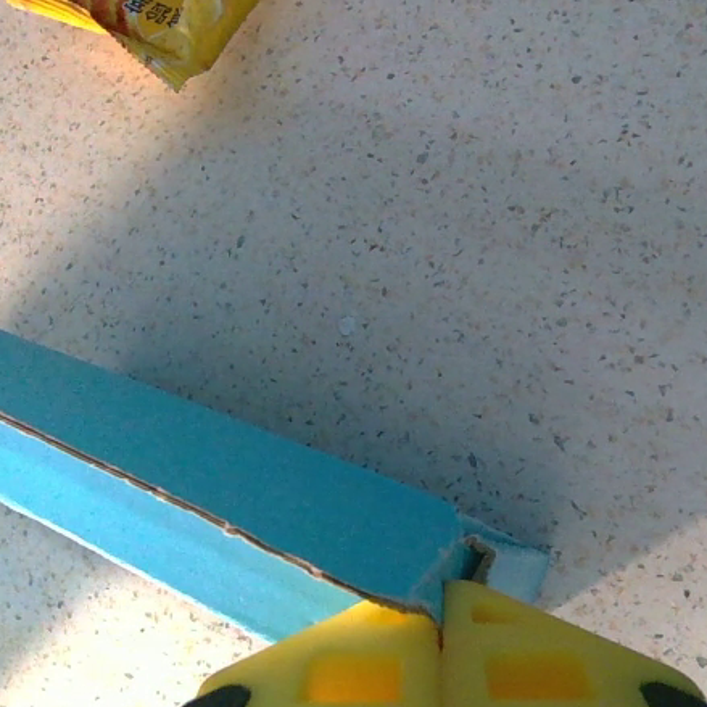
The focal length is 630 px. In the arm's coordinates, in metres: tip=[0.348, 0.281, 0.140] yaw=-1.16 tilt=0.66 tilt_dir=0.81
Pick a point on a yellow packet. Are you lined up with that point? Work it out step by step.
Yellow packet: pixel (176, 31)
Going straight down, the gripper lands at: (553, 534)
Gap right in the picture ≈ -0.136 m
Gap up in the picture ≈ 0.197 m
Picture right, in the arm's axes = (cos(yaw), sin(yaw)) = (cos(-1.16), sin(-1.16)) = (0.399, -0.917)
Picture up, in the arm's axes = (-sin(yaw), cos(yaw)) = (0.917, 0.399)
Move = gap right * picture right + gap up * picture up = -0.136 * (0.399, -0.917) + 0.197 * (0.917, 0.399) = (0.126, 0.203) m
New position = tip + move = (0.348, 0.281) + (0.126, 0.203) = (0.474, 0.484) m
Distance to move = sqrt(0.126^2 + 0.203^2) = 0.239 m
Lined up (within 0.02 m)? 0.239 >= 0.02, so no
